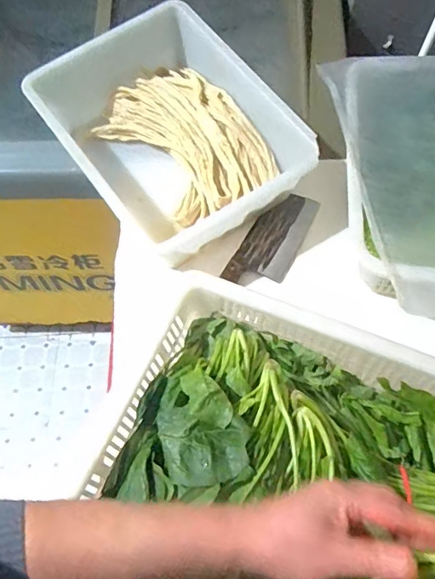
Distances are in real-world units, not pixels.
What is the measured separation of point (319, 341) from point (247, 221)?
0.910ft

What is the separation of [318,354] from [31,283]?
919 millimetres

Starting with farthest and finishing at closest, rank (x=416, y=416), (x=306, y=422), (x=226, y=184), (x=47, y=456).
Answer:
(x=47, y=456) → (x=226, y=184) → (x=416, y=416) → (x=306, y=422)

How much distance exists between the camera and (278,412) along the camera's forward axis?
0.53 meters

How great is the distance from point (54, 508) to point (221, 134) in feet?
2.12

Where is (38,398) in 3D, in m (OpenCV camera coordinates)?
(-0.533, 0.324, 1.429)

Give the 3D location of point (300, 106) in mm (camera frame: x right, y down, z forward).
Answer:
(155, -345, 902)

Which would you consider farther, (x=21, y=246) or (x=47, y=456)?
(x=47, y=456)

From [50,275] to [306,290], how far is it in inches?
28.45

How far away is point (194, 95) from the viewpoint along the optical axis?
0.84 meters

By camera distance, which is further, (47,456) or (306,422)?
(47,456)

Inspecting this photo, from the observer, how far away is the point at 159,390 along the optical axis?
0.57 meters

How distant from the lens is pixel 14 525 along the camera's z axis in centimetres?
34.1

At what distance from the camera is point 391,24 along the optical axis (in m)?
1.02

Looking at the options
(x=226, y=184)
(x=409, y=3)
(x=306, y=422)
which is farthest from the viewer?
(x=409, y=3)

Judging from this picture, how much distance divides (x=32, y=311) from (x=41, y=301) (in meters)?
0.04

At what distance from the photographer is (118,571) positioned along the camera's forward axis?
32.7 cm

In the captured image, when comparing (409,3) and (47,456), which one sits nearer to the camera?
(409,3)

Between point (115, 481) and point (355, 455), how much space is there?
10.47 inches

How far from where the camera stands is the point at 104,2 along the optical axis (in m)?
1.00

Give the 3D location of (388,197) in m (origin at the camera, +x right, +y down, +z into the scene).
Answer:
(0.252, -0.136, 0.706)

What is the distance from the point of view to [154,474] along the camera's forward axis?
0.52 metres

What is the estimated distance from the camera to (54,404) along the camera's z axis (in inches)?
56.35
